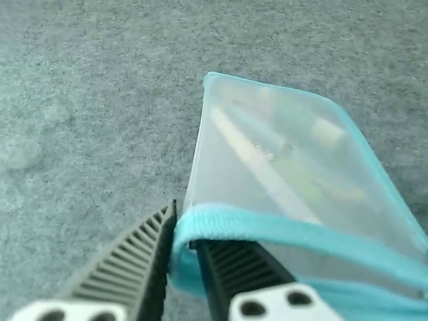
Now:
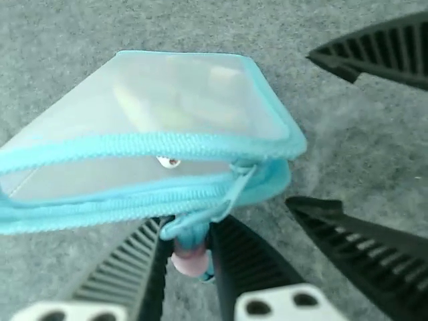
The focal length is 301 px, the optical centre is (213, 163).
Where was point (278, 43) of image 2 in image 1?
[355, 99]
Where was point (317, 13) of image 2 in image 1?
[399, 80]
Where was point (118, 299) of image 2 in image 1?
on the gripper
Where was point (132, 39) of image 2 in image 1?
[210, 58]
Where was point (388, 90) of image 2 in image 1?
out of view
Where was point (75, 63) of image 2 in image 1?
[150, 66]
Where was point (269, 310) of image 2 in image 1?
on the gripper
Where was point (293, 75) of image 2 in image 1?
[364, 132]
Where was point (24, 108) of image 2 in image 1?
[91, 94]
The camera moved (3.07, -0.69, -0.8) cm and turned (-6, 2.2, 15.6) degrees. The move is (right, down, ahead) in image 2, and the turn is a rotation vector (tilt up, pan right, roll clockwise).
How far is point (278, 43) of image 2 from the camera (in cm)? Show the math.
In image 1: (355, 99)
Lens distortion: small
With the camera's turn undone = (355, 99) rotated by (6, -2.2, -15.6) degrees = (319, 31)
Shift in x = 319 - 278 = 41 px
Pixels from centre = 319 - 213 = 106 px
Depth = (focal length × move right - pixels from centre × move ahead) / shift = (301 × 3.07 - 106 × (-0.8)) / 41 = (924.07 - (-84.8)) / 41 = 1008.87 / 41 = 24.6 cm
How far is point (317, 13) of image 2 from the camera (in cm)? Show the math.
In image 1: (399, 80)
Lens distortion: small
With the camera's turn undone = (399, 80) rotated by (6, -2.2, -15.6) degrees = (357, 0)
Shift in x = 357 - 317 = 40 px
Pixels from centre = 357 - 213 = 144 px
Depth = (focal length × move right - pixels from centre × move ahead) / shift = (301 × 3.07 - 144 × (-0.8)) / 40 = (924.07 - (-115.2)) / 40 = 1039.27 / 40 = 26.0 cm
